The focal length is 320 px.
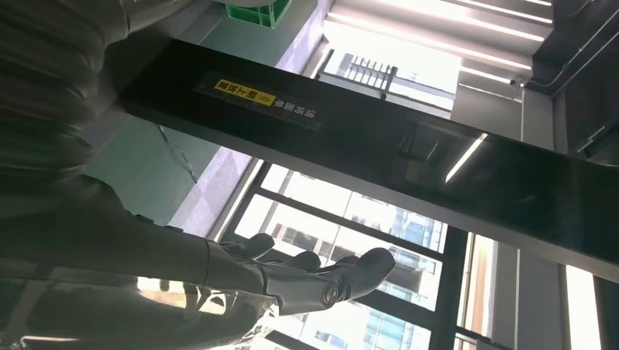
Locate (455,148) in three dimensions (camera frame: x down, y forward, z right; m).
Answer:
(-0.042, 0.428, 0.202)

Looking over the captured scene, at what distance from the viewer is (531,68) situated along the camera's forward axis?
132.17 inches

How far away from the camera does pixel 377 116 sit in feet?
1.484

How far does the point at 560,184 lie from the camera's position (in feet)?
1.326

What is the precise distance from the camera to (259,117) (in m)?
0.447

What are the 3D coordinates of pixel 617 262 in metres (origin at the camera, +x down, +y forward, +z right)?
(0.096, 0.359, 0.355)

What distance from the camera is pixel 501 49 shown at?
3.461 m

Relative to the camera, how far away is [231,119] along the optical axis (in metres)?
0.446

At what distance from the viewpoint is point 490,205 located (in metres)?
0.391

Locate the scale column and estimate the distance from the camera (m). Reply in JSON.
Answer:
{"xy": [379, 154], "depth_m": 0.422}

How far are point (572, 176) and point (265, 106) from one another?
42.6cm

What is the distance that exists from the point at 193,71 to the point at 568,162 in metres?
0.558

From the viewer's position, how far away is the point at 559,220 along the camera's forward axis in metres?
0.382

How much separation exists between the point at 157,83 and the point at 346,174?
320 millimetres

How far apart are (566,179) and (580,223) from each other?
6.2 cm
